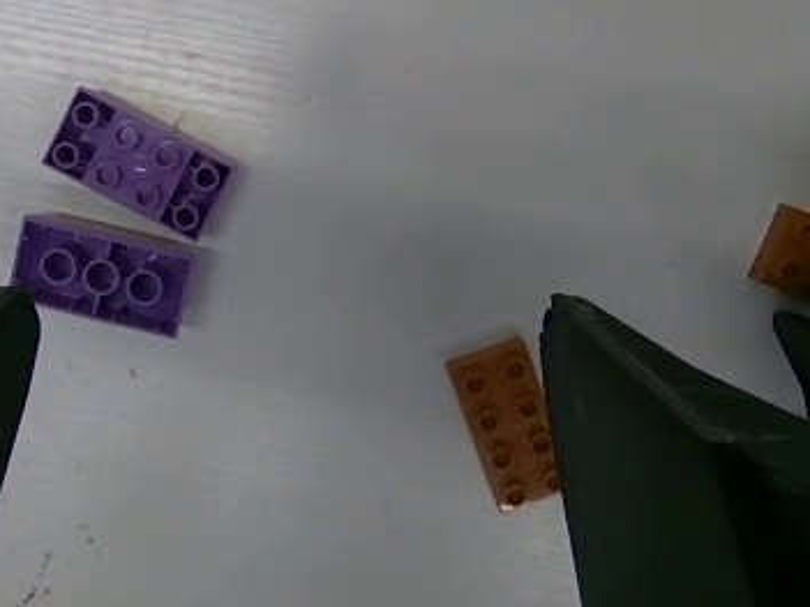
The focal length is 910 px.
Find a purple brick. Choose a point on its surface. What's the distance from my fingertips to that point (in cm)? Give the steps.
Where the fingertips would meet: pixel (274, 313), depth ≈ 14.9 cm
Purple brick: pixel (109, 146), depth ≈ 32.5 cm
Ahead = object depth − fingertip depth = 32.5 − 14.9 = 17.6 cm
Right of the fingertips ≈ -6.6 cm
Down from the fingertips ≈ -4.0 cm
Distance = √(ahead² + right² + down²) = √(17.6² + (-6.6)² + (-4.0)²) = 19.2 cm
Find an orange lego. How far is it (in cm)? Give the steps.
Position in the image: (499, 388)
Opposite edges: (484, 350), (537, 498)
Size in pixels = √((537 − 484)² + (498 − 350)²) = 157 px
Real size ≈ 6.4 cm
Depth = focal length × real size ÷ size in pixels = 910 × 6.4 ÷ 157 = 37.1 cm
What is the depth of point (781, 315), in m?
0.345
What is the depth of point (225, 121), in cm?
34.2
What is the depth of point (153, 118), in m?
0.340
